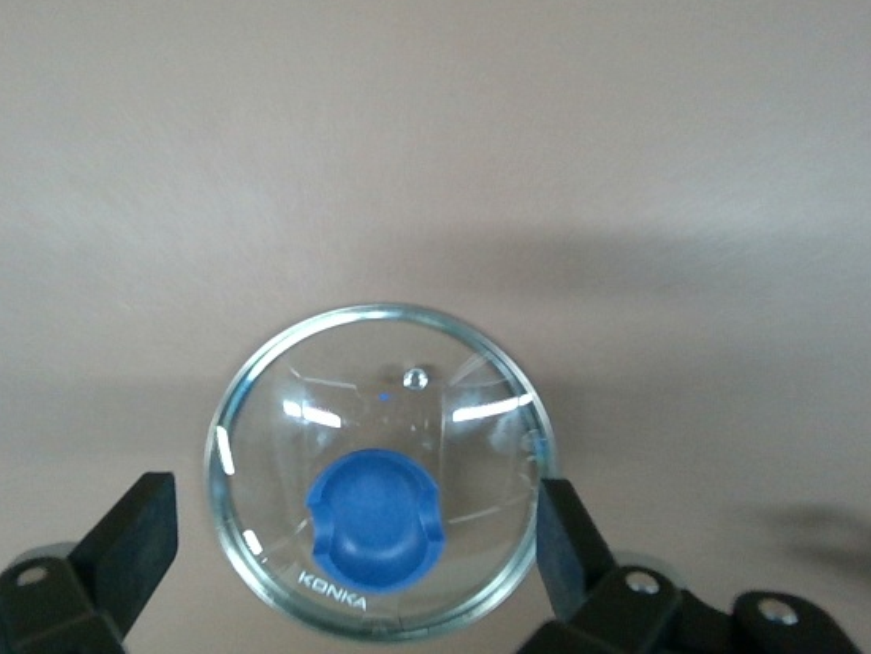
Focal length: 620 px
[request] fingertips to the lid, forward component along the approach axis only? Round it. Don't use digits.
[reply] nine centimetres
